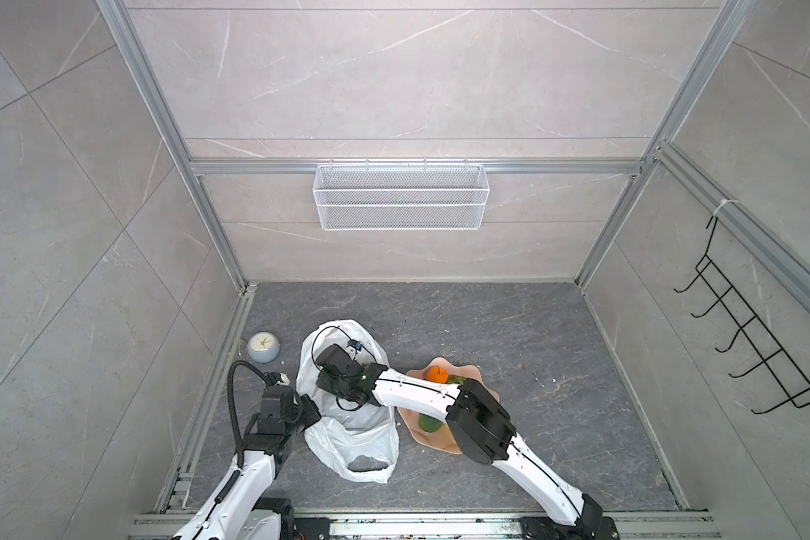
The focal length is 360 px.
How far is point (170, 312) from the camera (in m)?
0.907
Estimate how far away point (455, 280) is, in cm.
124.3
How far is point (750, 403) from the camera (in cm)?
69.2
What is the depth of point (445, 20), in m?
0.709
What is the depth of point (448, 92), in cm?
80.7
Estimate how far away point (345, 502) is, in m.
0.798
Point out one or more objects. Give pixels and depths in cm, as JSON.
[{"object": "white wire mesh basket", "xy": [448, 202], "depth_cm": 95.1}, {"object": "black wire hook rack", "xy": [799, 390], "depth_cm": 59.9}, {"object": "small white round clock", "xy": [263, 347], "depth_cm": 100.9}]
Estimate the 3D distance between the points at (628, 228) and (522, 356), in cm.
48.6
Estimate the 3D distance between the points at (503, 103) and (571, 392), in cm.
75.0
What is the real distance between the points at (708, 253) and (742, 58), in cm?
37.8
